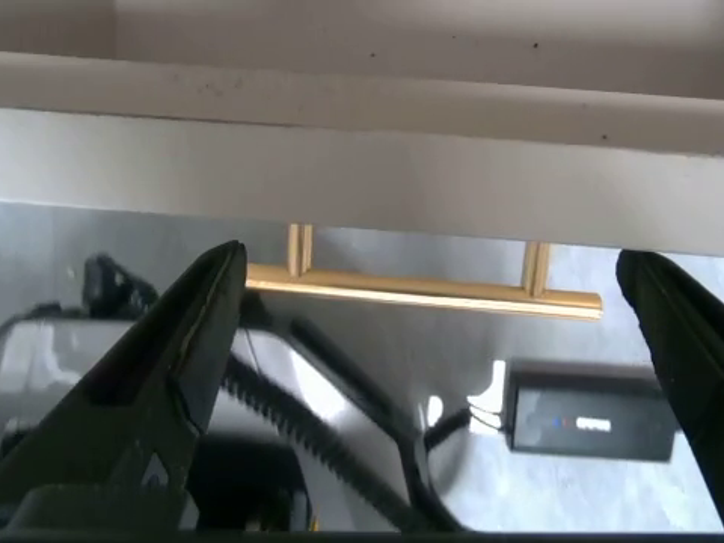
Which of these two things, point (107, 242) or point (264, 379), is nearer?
point (264, 379)

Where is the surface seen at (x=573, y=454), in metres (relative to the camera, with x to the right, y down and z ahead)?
(0.297, 0.256, 0.668)

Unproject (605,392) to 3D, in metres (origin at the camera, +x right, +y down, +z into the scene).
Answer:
(0.331, 0.165, 0.644)

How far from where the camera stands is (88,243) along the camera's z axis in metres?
0.700

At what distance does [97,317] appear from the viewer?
0.469m

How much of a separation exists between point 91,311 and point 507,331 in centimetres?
49.0

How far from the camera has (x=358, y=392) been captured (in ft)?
1.524

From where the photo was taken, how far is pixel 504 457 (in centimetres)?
71.9

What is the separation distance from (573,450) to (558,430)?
0.123 ft

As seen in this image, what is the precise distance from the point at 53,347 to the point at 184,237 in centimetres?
23.4

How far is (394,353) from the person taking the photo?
0.688m

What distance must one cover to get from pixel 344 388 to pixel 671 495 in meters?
0.581

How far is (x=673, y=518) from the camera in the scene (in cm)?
70.5

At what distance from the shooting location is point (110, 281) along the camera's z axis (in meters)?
0.505

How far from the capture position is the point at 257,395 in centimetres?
43.7

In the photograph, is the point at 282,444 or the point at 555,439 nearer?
the point at 282,444

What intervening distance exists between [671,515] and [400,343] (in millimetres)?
492

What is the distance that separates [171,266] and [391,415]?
1.262 feet

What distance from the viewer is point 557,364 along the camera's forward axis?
66.7 cm

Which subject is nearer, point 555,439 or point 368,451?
point 368,451

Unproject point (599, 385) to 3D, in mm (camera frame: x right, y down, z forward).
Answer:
(325, 156, 651)
